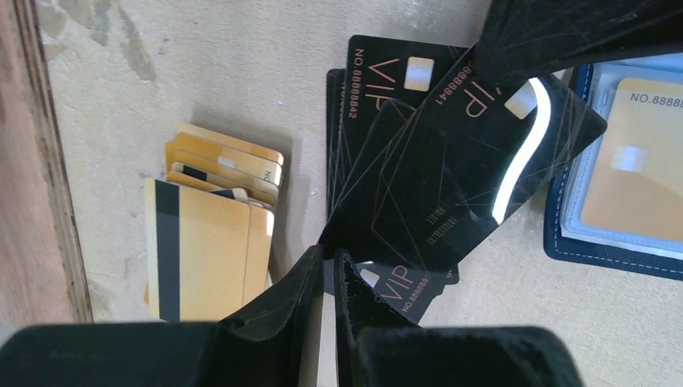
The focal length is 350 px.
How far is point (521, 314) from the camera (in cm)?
17.7
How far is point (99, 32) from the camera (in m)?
0.167
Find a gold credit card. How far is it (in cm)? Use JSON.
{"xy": [634, 197], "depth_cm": 12.5}
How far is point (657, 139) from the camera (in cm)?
12.1
